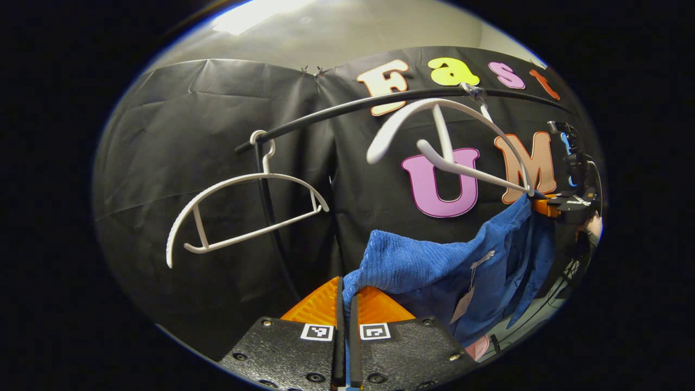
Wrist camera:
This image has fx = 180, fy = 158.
1. Let me know the depth of the point at <345, 227>. I need it in inches.
31.2
2. What's the 3D distance the point at <290, 74> to the point at <337, 178>? I need it in inches.
26.5
3. Depth of the point at <414, 131> from the viewer? I need it in inches.
23.5
4. Say how far the point at <407, 147> is from the point at <312, 239>. I need it in inches.
21.8
5. Give me the depth of the point at <236, 196>. I need it in inches.
16.4
6. What is the depth value of the point at <290, 74>? I need it in inches.
24.7
